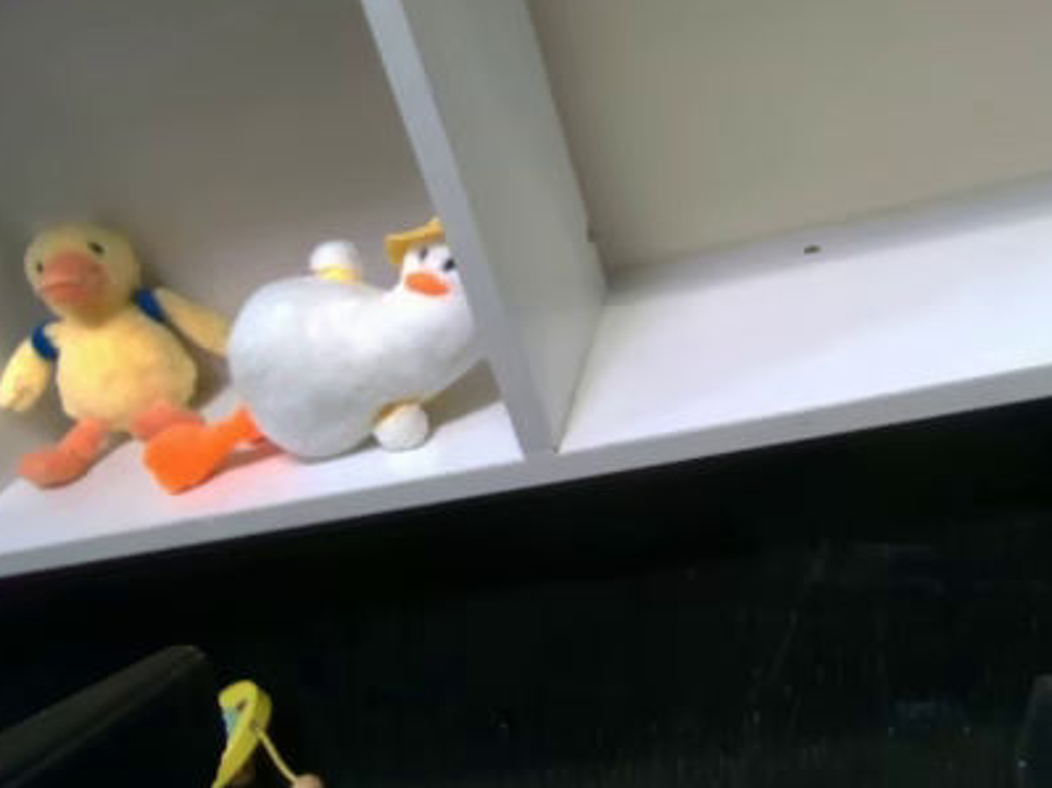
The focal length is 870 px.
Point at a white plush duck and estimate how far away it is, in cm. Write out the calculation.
Position in the image: (333, 359)
Opposite edges: (288, 280), (321, 456)
Apparent span = √((321 − 288)² + (456 − 280)²) = 179 px
Actual span ≈ 7.4 cm
Depth = focal length × actual span ÷ apparent span = 870 × 7.4 ÷ 179 = 36.0 cm
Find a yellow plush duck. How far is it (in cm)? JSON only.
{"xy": [85, 346], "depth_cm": 43.0}
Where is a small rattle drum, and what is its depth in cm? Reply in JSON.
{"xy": [246, 733], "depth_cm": 33.2}
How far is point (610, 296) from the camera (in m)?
0.452
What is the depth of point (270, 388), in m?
0.353
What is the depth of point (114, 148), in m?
0.446
